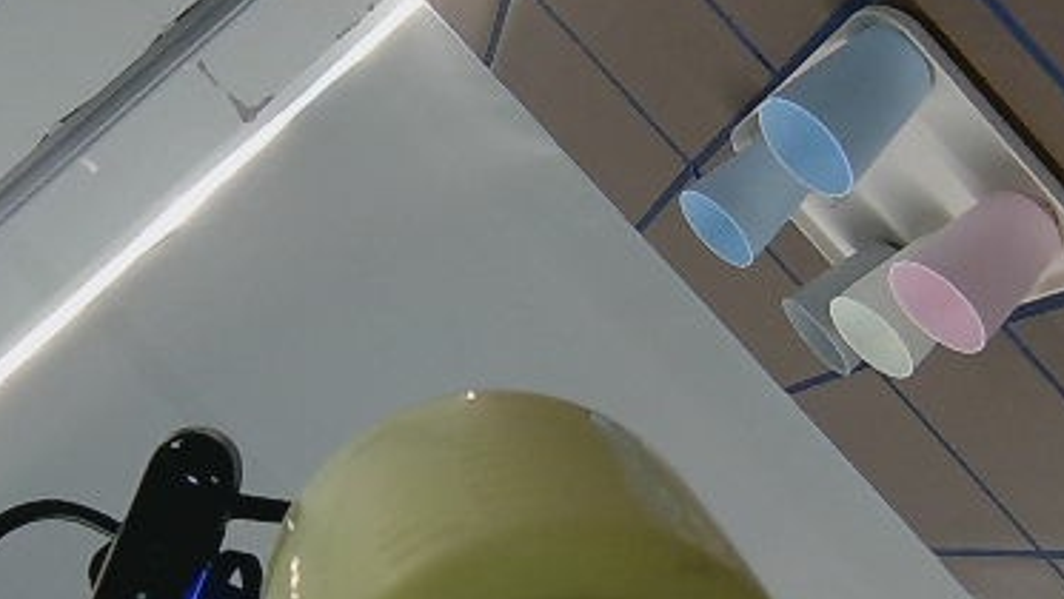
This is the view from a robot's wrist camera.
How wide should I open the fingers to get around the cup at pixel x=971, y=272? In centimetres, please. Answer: 6.5
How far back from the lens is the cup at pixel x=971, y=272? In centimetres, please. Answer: 80.4
